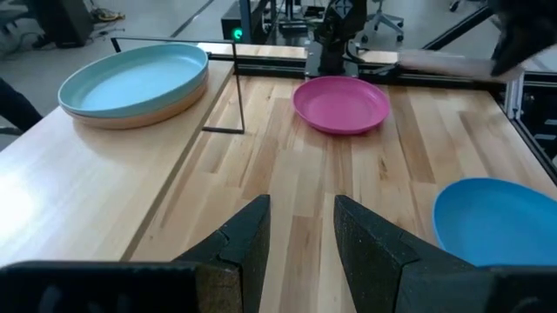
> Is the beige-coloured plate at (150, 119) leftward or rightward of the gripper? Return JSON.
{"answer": "left"}
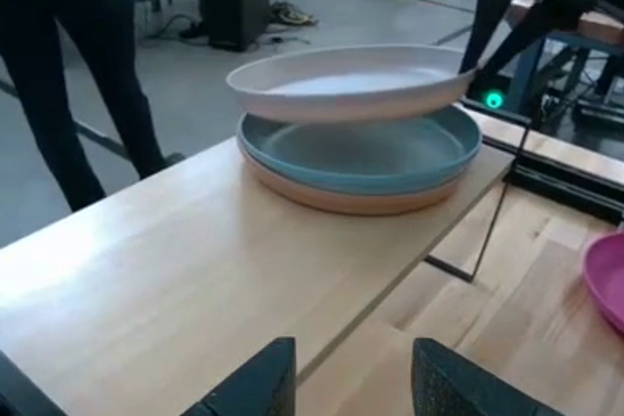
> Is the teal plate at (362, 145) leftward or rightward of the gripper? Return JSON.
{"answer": "right"}
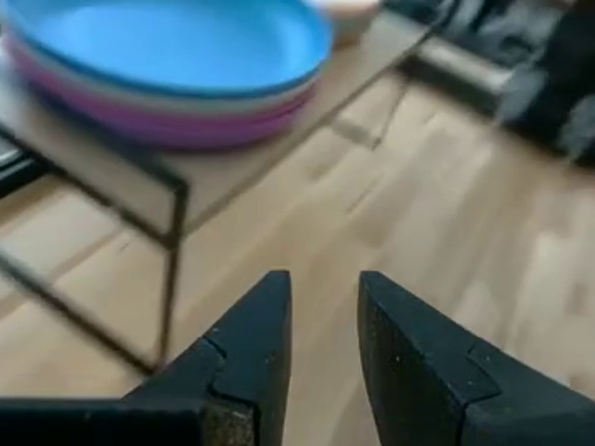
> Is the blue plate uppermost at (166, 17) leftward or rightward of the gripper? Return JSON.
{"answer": "left"}
